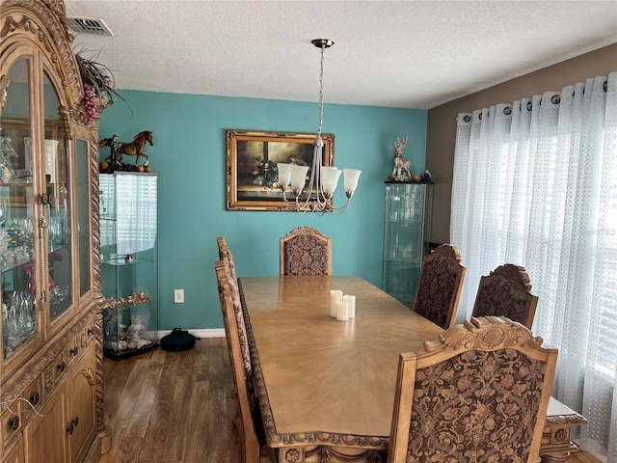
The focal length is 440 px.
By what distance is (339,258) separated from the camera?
15.1 feet

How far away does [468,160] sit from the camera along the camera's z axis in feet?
12.5

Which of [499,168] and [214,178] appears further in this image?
[214,178]

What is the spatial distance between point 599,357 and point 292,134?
306cm

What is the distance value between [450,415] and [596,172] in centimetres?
206

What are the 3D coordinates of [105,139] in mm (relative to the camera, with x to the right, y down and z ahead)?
(-1778, -807, 3836)

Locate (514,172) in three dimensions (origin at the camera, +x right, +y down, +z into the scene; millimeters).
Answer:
(1506, -434, 3203)

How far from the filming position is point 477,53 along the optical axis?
274cm

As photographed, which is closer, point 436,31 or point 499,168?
point 436,31

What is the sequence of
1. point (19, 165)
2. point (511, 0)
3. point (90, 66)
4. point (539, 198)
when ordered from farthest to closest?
1. point (539, 198)
2. point (90, 66)
3. point (511, 0)
4. point (19, 165)

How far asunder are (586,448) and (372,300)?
4.94ft

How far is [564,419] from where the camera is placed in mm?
1508

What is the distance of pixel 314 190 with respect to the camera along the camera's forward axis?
4.49 meters

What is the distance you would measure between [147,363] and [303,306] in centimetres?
178

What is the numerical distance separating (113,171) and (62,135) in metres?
1.89

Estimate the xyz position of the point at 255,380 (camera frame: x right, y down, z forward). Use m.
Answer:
(-0.21, 0.59, 1.74)

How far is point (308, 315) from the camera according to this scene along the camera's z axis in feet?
8.24

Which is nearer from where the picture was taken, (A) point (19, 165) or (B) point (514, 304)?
(A) point (19, 165)

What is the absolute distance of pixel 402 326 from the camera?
2.35 m

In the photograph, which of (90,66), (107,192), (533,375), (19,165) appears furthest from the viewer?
(107,192)

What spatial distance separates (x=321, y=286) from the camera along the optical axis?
3287mm

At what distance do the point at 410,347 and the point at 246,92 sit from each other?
9.35ft

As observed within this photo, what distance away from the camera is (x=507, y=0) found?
77.6 inches
